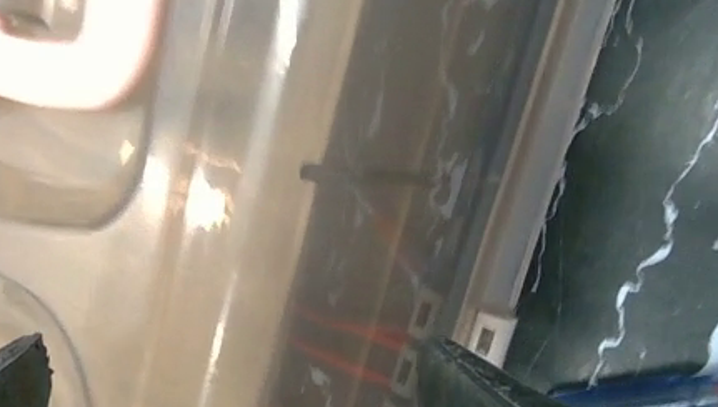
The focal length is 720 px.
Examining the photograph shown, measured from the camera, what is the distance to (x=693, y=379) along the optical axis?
0.29 m

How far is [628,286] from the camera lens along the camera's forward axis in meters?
0.31

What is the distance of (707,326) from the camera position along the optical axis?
0.30 metres

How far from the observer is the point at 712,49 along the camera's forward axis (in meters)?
0.30

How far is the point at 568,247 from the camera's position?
319 mm

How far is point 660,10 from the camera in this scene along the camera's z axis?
30.3 centimetres

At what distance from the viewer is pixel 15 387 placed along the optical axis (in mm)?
115

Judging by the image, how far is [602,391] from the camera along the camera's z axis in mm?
310

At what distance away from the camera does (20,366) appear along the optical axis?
11.9cm
